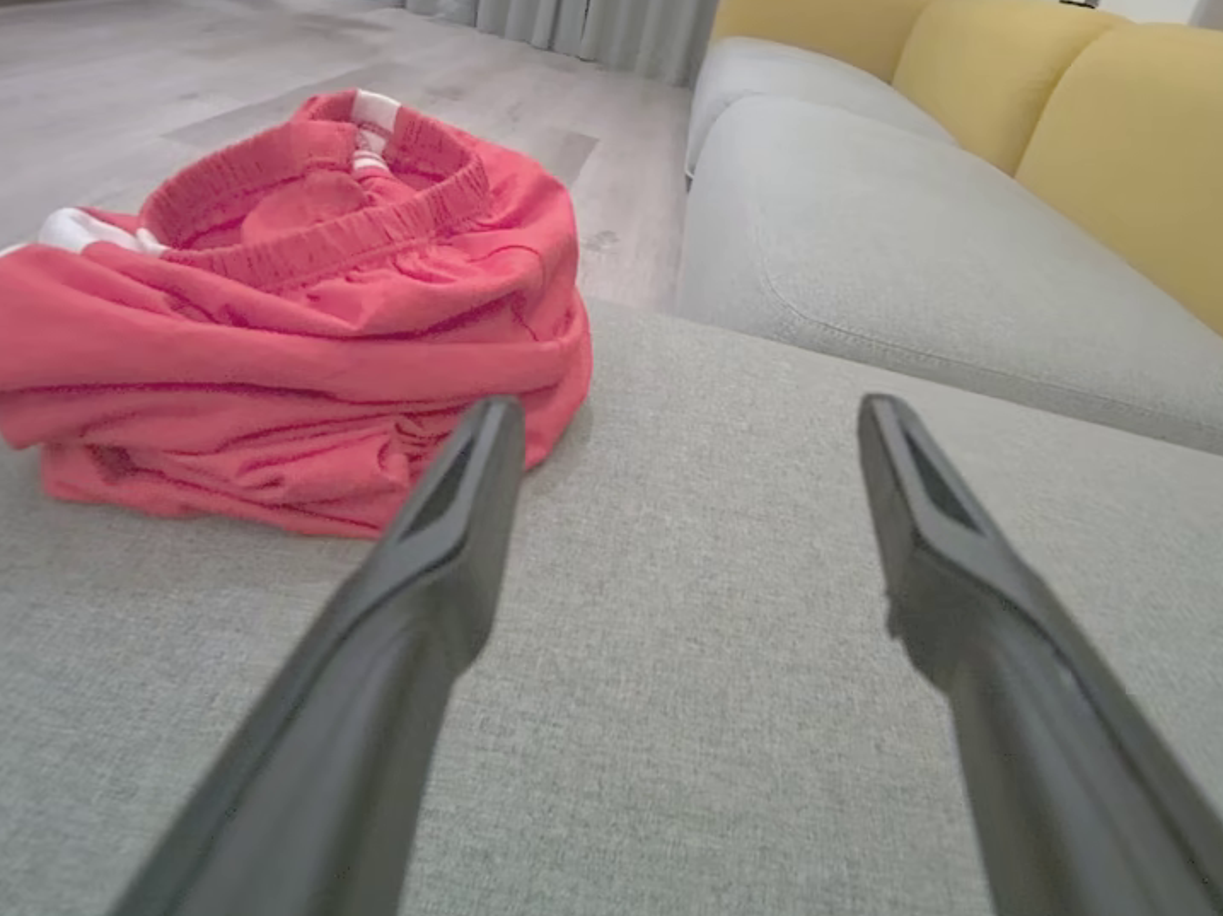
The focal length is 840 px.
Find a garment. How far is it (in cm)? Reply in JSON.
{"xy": [280, 318], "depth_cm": 24.3}
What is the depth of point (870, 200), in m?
0.944
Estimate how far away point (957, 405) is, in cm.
46.8
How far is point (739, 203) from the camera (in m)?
0.964
